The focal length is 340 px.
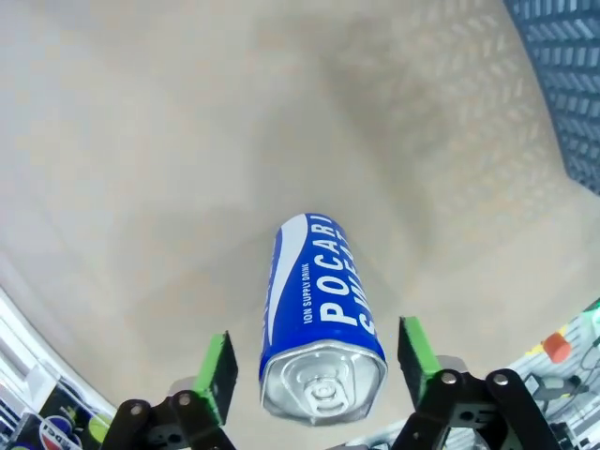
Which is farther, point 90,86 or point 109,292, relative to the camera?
point 109,292

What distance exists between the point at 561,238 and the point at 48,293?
0.47 m

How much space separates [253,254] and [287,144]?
0.268 feet

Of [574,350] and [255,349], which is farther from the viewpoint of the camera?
[574,350]

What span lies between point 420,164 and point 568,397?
0.77 metres

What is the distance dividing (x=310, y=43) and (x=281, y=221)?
11.8 centimetres

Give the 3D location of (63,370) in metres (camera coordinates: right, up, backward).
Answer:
(-0.264, -0.156, -0.291)

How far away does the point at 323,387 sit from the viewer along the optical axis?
0.11m

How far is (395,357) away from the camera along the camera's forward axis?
285mm

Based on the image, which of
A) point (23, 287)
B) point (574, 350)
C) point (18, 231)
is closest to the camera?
point (18, 231)

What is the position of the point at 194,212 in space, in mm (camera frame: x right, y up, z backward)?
(-73, 12, -227)

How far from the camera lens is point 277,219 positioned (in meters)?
0.23

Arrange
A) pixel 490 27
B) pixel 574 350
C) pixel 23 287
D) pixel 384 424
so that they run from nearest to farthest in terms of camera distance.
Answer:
1. pixel 490 27
2. pixel 23 287
3. pixel 384 424
4. pixel 574 350

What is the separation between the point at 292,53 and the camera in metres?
0.19

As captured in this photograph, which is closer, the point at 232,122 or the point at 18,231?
the point at 232,122

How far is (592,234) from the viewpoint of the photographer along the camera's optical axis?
241 millimetres

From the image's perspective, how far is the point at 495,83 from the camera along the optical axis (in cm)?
19.1

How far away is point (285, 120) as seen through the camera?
20.3 cm

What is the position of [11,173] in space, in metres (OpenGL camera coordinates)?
(-0.241, 0.047, -0.208)

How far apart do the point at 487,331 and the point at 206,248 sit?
10.30 inches

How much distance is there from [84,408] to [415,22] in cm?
47.5

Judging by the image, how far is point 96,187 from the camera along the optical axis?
217 millimetres

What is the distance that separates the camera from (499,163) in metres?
0.21
